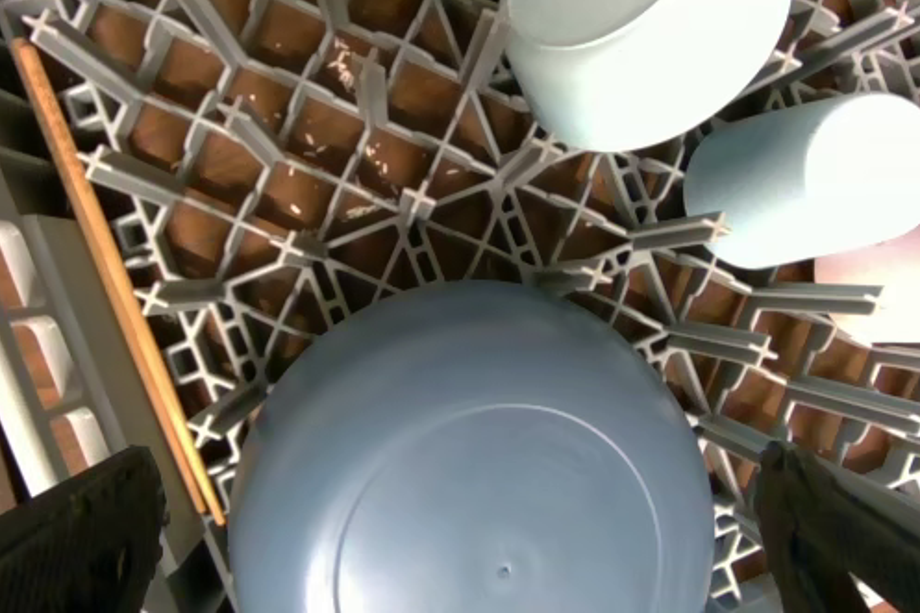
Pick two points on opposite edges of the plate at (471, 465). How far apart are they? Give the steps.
Actual span: about 17.0 cm
Opposite edges: (247, 446), (696, 446)
Span in the image = 696 - 247 = 449 px
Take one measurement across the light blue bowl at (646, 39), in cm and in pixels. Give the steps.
Actual span: about 10.1 cm
Opposite edges: (506, 50), (770, 50)
Span in the image = 770 - 506 = 264 px
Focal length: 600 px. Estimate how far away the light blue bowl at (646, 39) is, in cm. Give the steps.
Depth = focal length * actual span / span in the image = 600 * 10.1 / 264 = 23.0 cm
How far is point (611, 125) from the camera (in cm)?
24.5
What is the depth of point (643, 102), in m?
0.232
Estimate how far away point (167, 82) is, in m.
0.304
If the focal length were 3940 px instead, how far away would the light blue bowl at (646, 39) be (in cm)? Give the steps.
Depth = focal length * actual span / span in the image = 3940 * 10.1 / 264 = 150.7 cm
